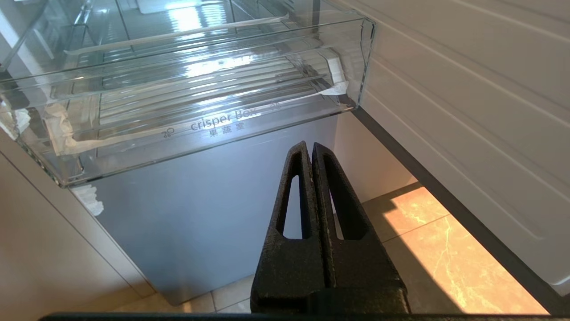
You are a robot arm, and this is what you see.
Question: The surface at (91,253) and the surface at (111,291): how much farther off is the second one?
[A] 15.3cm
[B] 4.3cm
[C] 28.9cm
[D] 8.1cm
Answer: A

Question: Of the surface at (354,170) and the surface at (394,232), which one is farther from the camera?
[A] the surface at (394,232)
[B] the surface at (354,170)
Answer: A

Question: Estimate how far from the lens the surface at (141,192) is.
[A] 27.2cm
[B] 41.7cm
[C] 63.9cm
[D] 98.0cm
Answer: C

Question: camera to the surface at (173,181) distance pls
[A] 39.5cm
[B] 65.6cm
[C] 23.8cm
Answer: B

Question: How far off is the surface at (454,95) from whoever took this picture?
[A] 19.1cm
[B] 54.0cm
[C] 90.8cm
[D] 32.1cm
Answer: D

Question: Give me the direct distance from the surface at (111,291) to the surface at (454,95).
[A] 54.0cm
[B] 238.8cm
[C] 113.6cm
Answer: C

